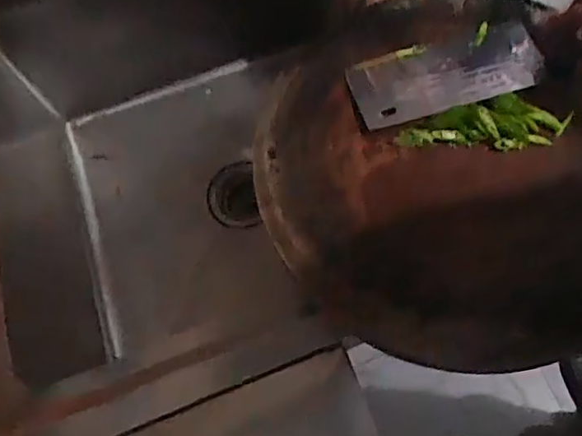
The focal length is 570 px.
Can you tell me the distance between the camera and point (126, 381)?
56.5cm

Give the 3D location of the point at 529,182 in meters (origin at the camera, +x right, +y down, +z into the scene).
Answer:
(0.241, -0.036, 0.558)

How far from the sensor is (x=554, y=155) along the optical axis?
559mm

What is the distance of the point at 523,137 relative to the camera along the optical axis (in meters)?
0.555

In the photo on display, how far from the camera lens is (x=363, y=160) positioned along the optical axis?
1.883 feet

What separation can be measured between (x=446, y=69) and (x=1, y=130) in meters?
0.631

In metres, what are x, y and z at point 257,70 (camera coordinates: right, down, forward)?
(-0.057, -0.252, 0.976)

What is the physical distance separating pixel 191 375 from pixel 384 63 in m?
0.367

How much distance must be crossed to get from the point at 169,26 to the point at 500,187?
1.925ft

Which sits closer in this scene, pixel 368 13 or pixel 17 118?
pixel 368 13

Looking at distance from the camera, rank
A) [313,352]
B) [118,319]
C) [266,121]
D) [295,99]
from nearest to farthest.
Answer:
[313,352] < [295,99] < [266,121] < [118,319]

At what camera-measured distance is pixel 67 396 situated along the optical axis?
58.1cm

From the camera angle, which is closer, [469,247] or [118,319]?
[469,247]

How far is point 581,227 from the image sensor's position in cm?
53.6

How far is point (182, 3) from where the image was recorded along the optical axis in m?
0.854

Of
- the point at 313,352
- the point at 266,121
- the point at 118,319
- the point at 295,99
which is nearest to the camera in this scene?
the point at 313,352

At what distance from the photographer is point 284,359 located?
1.773 ft

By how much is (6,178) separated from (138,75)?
0.961 ft

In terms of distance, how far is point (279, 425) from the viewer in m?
0.658

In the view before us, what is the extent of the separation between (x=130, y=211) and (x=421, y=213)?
1.905 ft

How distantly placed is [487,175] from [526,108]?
7.8 cm

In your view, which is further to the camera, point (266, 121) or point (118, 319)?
point (118, 319)

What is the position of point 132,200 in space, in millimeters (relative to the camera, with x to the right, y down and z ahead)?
(-259, -31, 986)
